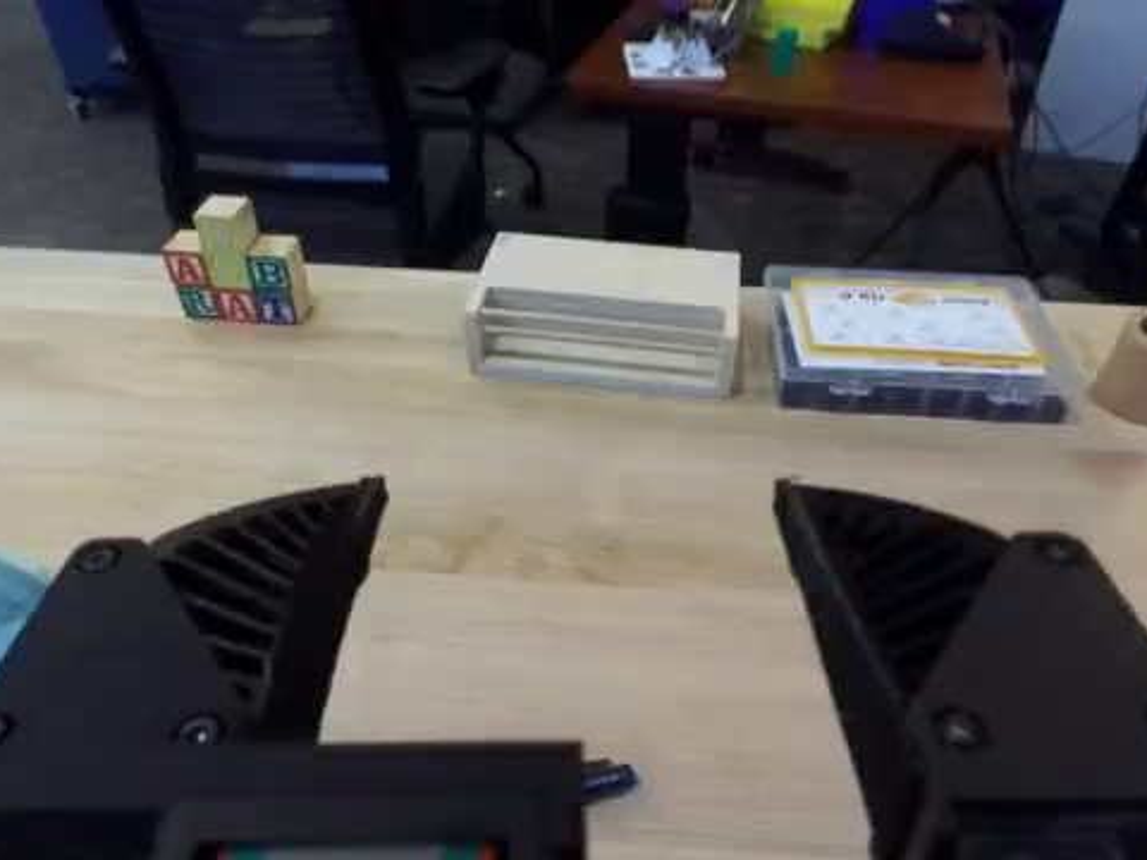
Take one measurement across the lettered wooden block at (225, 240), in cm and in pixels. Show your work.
Actual span ≈ 6.5 cm
Opposite edges: (225, 197), (225, 287)
Span in pixels = 287 − 197 = 90 px
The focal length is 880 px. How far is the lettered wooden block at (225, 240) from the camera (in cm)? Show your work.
Distance = focal length × actual span ÷ span in pixels = 880 × 6.5 ÷ 90 = 63.6 cm
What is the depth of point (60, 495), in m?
0.522
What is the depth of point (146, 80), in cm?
145.2
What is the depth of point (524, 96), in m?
2.375
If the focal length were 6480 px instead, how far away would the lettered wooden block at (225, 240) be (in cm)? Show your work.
Distance = focal length × actual span ÷ span in pixels = 6480 × 6.5 ÷ 90 = 468.0 cm
